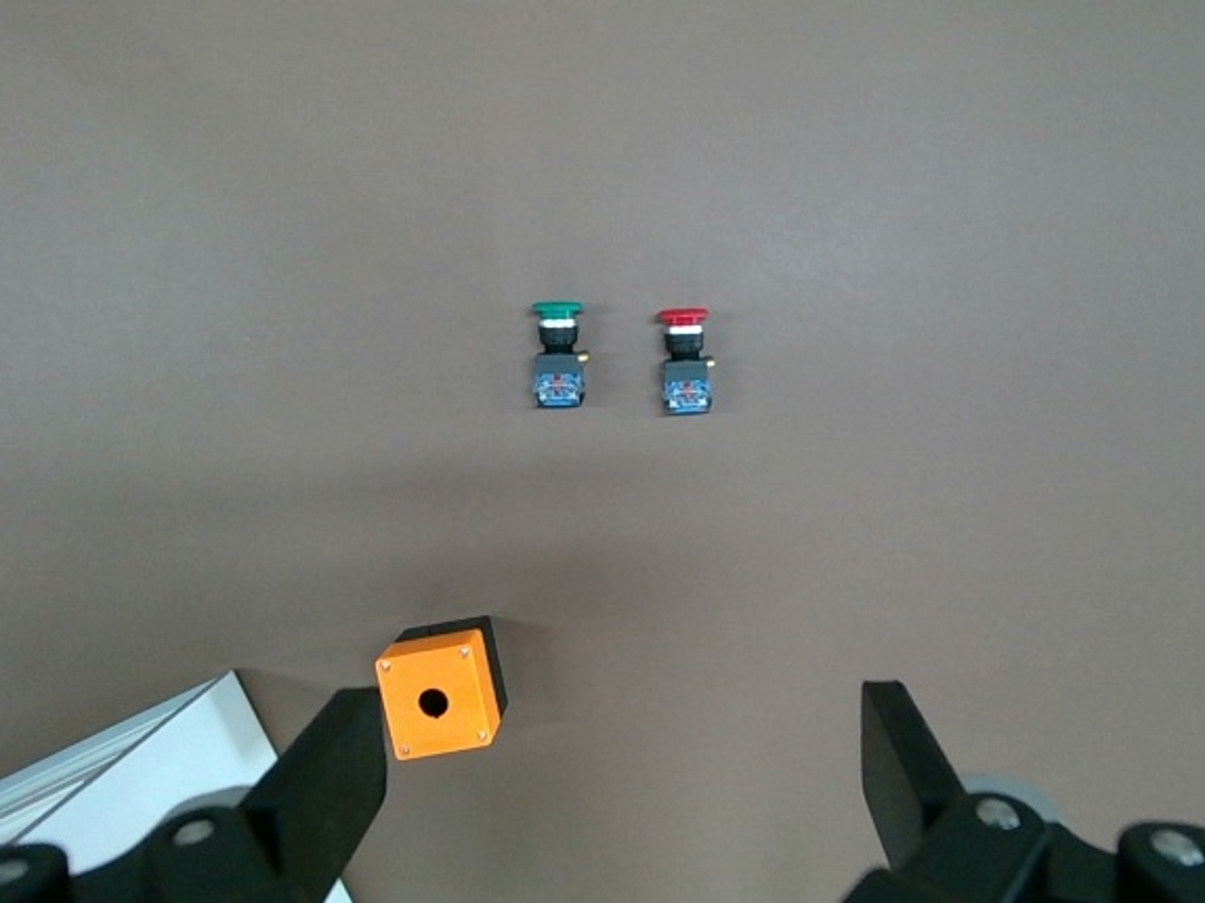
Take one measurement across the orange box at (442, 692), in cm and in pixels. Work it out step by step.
Real span: about 9.3 cm
Opposite edges: (430, 627), (453, 751)
Span in pixels = sqrt((453 - 430)^2 + (751 - 627)^2) = 126 px
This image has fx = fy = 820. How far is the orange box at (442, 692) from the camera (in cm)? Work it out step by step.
Distance = focal length * real span / span in pixels = 820 * 9.3 / 126 = 60.5 cm
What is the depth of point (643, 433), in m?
0.639
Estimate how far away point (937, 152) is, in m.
0.618
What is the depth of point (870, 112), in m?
0.615
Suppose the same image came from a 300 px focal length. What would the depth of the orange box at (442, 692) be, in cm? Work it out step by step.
Distance = focal length * real span / span in pixels = 300 * 9.3 / 126 = 22.1 cm
